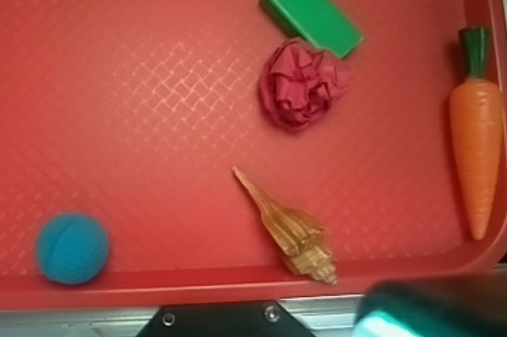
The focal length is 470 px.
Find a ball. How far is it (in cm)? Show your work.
Location: (72, 248)
Edge pixels: (36, 249), (109, 249)
Size in pixels = 109 - 36 = 73 px
Actual size ≈ 4.0 cm
Distance = focal length × actual size / size in pixels = 470 × 4.0 / 73 = 25.8 cm
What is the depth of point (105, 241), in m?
0.26
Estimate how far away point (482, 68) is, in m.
0.28
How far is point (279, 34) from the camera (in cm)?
29.0
